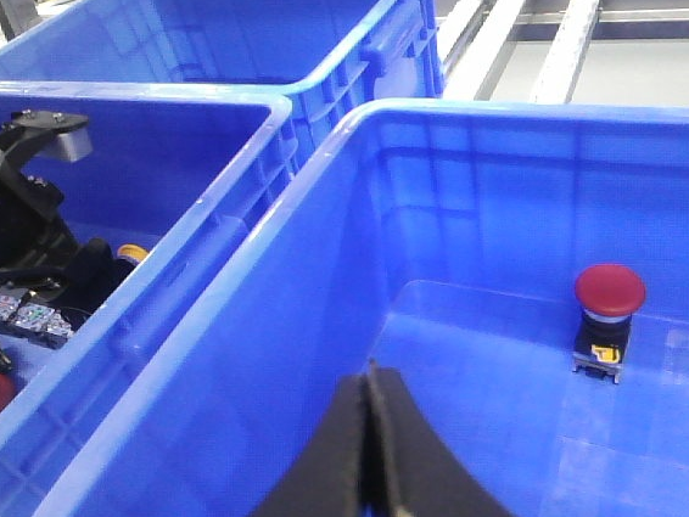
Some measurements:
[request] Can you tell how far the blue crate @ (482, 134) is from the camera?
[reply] About 35.5 centimeters.
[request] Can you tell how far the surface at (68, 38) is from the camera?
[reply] About 69.3 centimeters.
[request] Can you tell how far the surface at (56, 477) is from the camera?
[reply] About 27.9 centimeters.
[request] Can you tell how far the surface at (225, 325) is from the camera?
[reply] About 28.1 centimeters.
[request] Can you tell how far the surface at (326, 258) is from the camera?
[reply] About 35.7 centimeters.
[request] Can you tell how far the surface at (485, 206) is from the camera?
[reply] About 39.1 centimeters.
